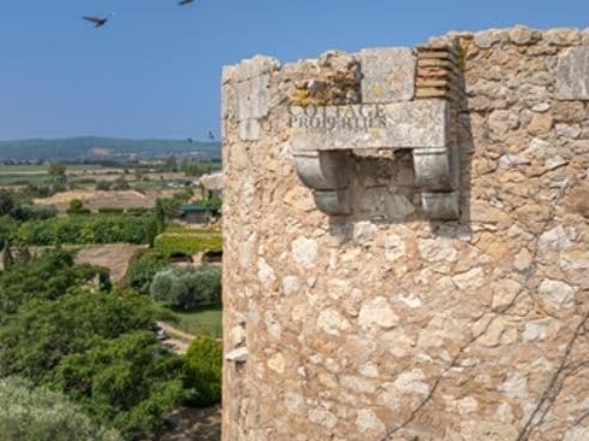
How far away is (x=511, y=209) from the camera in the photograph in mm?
3959

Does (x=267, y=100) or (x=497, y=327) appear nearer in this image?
(x=497, y=327)

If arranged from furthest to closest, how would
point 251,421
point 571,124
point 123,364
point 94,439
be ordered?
point 123,364
point 94,439
point 251,421
point 571,124

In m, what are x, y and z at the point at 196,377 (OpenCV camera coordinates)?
(-3.61, 5.81, 25.23)

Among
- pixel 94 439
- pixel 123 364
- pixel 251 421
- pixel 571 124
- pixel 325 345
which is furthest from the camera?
pixel 123 364

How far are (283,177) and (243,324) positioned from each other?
1445mm

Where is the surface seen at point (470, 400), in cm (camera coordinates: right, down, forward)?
(109, 112, 413)

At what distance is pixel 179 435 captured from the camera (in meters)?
24.1

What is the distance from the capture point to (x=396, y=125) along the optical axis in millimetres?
3892

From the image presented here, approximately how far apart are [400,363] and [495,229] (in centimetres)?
105

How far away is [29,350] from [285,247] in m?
17.4

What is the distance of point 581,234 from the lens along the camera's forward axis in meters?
3.89

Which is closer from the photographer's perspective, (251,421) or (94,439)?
(251,421)

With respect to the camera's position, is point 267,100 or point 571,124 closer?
point 571,124

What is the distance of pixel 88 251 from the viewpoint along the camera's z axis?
218ft

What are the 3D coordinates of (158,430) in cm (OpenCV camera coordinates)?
(-388, 604, 1969)

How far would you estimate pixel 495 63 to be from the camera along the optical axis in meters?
3.91

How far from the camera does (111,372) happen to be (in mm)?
18464

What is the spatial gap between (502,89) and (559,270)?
3.69 ft

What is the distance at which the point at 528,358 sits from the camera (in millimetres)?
4011

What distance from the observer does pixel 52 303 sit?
76.7ft

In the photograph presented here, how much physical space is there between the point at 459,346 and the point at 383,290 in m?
0.58

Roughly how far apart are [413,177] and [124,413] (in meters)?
15.9
